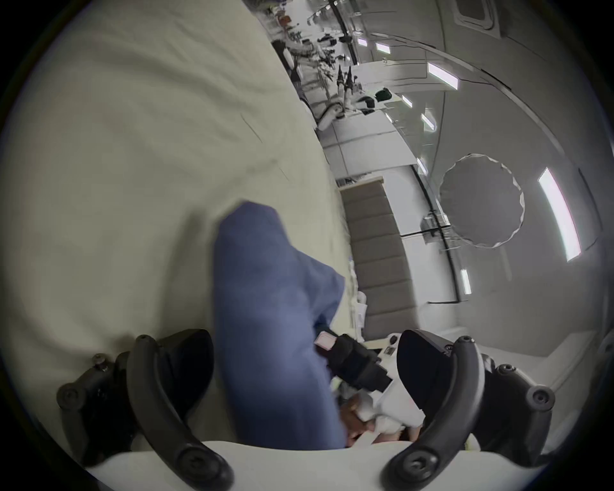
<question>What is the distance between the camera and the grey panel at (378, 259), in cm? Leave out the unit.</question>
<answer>107.8</answer>
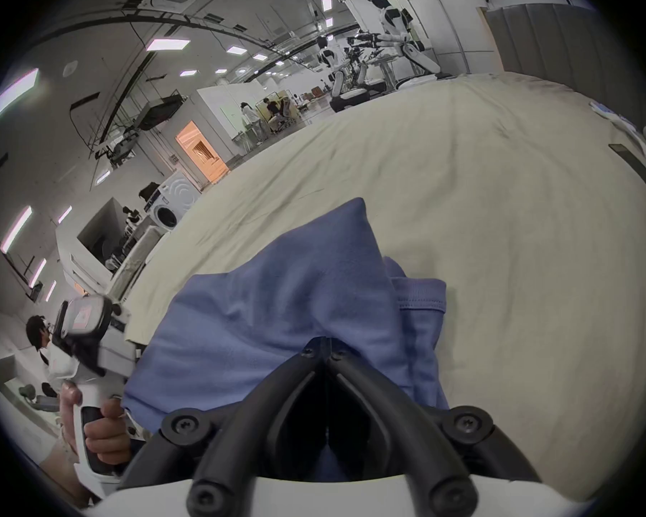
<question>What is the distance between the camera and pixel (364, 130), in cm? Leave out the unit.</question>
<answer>38.8</answer>
